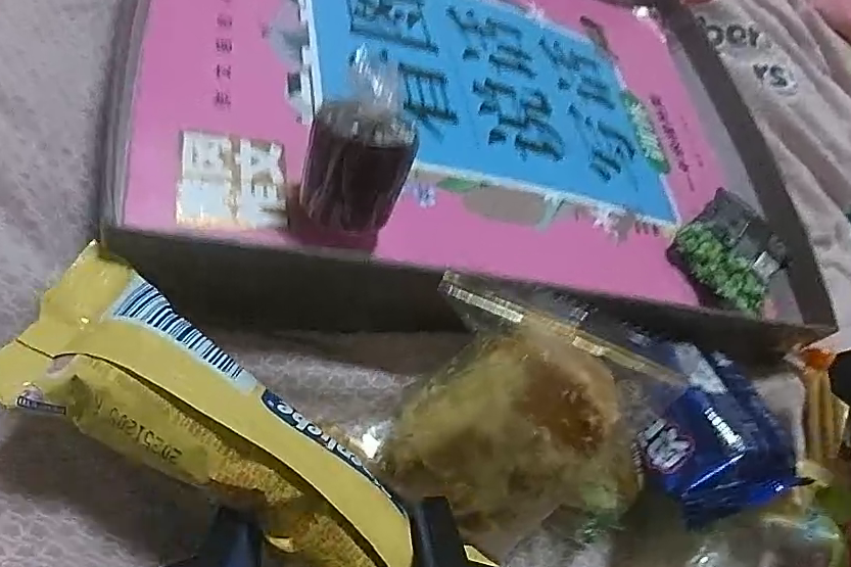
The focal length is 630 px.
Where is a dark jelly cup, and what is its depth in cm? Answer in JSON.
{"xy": [356, 162], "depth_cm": 14.9}
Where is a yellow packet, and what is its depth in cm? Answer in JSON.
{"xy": [192, 408], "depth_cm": 10.0}
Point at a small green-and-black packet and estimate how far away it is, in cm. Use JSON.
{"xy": [728, 249], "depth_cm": 22.2}
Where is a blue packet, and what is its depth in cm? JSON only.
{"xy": [713, 438], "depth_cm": 15.5}
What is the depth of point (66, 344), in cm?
10.0
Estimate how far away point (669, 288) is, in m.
0.224
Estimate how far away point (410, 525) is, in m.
0.111
